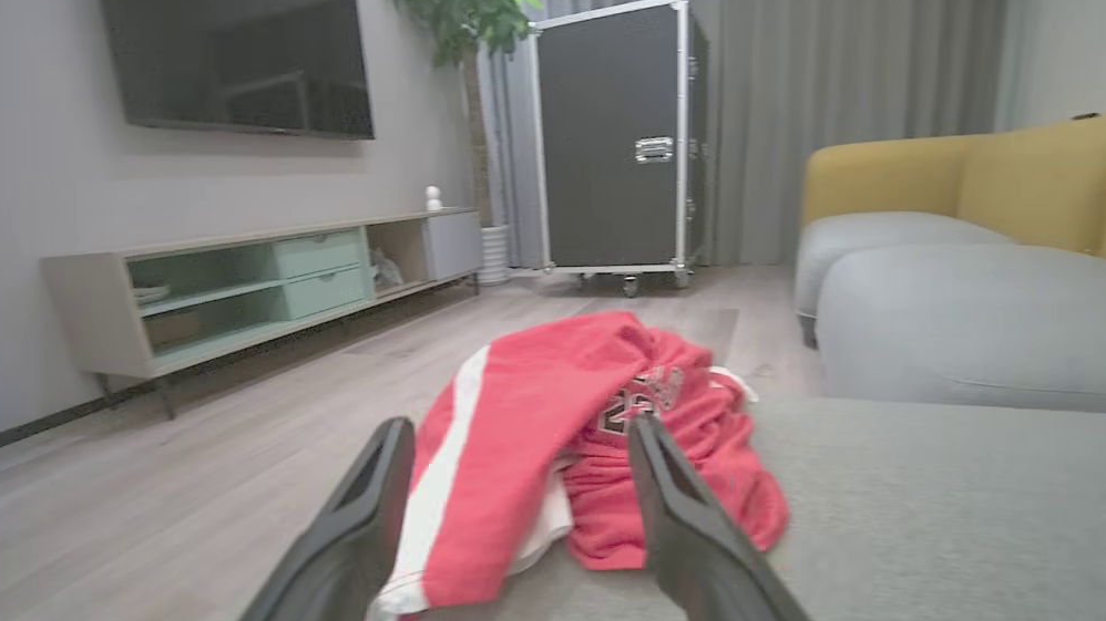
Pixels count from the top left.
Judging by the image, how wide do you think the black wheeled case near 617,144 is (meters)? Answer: About 0.728 m across.
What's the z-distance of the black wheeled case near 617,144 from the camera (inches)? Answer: I'd say 100.4 in.
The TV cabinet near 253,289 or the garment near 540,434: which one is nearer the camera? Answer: That's the garment.
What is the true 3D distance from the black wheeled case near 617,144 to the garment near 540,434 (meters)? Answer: They're about 2.584 m apart.
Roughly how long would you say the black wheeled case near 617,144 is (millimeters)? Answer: Around 1188 mm, longest side.
